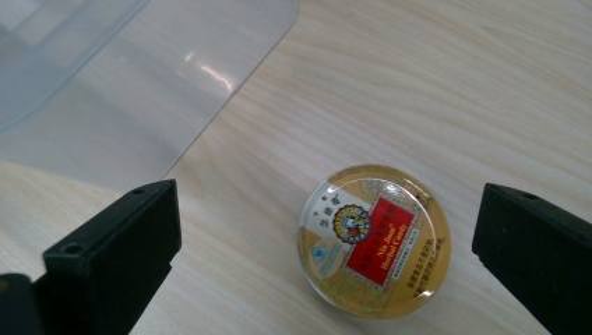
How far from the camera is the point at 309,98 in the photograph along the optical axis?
18.6cm

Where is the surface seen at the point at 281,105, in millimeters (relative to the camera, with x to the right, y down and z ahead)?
(-9, -38, 185)

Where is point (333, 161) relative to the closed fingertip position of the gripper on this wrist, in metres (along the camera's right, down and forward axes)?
(0.013, -0.010, 0.062)

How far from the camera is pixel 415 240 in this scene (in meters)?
0.138

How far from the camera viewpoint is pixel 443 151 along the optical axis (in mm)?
175

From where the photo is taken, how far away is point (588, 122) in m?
0.179

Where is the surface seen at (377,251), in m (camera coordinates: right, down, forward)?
(0.037, 0.038, 0.137)

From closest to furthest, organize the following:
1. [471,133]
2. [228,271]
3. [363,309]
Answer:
1. [363,309]
2. [228,271]
3. [471,133]

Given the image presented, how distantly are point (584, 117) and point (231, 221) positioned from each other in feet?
0.707

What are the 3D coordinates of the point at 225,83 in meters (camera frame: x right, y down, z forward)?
(-0.044, -0.053, 0.189)

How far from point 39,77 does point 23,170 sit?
62 millimetres

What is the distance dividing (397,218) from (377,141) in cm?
5.3

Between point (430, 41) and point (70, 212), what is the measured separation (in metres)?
0.241

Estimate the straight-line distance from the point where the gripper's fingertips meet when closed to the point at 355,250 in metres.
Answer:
0.044

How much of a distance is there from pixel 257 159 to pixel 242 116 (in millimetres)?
29

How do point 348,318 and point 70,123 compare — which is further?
point 70,123

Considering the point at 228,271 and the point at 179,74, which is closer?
the point at 228,271

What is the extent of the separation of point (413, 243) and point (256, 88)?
125mm

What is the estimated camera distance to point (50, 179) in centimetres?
17.3

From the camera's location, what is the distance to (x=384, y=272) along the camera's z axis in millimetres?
134

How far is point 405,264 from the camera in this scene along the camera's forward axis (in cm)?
13.5

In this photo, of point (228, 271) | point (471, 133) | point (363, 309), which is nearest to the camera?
point (363, 309)

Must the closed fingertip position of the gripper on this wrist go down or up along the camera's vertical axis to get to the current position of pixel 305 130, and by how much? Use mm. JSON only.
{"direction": "up", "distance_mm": 28}

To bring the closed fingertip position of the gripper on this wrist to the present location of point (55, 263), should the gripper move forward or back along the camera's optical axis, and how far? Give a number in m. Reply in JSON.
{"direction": "back", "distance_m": 0.059}

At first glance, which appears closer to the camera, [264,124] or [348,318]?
[348,318]

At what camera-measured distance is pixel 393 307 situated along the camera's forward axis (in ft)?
0.427

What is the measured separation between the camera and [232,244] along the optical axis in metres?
0.161
